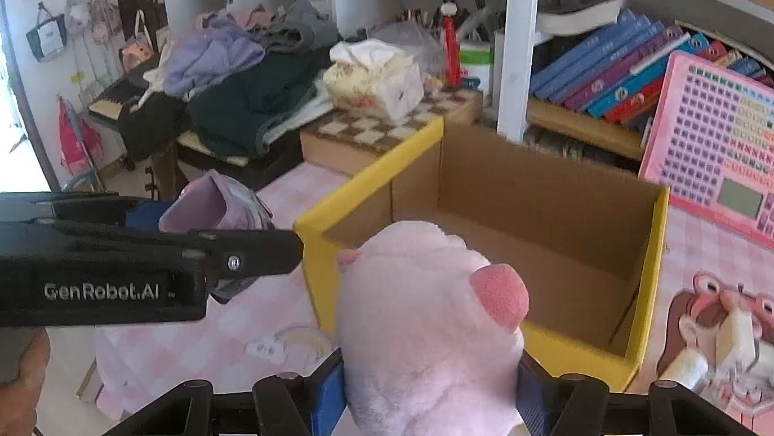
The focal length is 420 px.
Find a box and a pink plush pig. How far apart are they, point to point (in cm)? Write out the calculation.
Box: at (532, 243), depth ~ 45.0 cm
Pink plush pig: at (432, 333), depth ~ 11.1 cm
Difference across the image ~ 11.7 cm
Depth difference = 45.0 - 11.1 = 33.9 cm
Distance = sqrt(difference across the image**2 + depth difference**2) = sqrt(11.7**2 + 33.9**2) = 35.9 cm
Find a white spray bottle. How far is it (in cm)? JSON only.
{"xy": [691, 362], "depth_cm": 29.8}
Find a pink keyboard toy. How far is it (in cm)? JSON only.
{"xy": [747, 163], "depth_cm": 45.4}
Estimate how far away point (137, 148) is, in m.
0.617
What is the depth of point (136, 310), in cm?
8.9
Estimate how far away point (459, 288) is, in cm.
11.4
